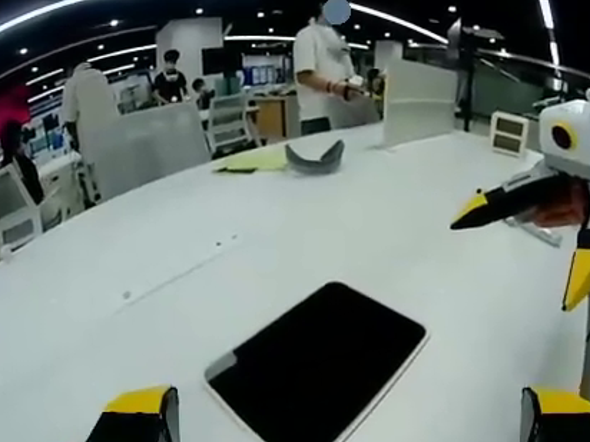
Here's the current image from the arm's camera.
If you measured from the camera, would pixel column 252, row 20 or the white table near column 153, row 295 be closer? Reply in plain English.
Answer:
Closer: the white table near column 153, row 295
If you measured from the camera, would pixel column 480, row 37 or pixel column 318, row 22 be closer? Reply in plain English.
Answer:
Closer: pixel column 318, row 22
If you measured from the camera, would pixel column 532, row 275 or pixel column 368, row 193 be closer? Reply in plain English.
Answer:
Closer: pixel column 532, row 275
If you measured from the camera, would pixel column 403, row 70 or pixel column 201, row 210 be closer? Reply in plain English.
Answer:
Closer: pixel column 201, row 210
Give an estimate of the distance between the white table near column 153, row 295 and pixel column 532, row 275. Reply in plain English.
Answer:
62.7 cm
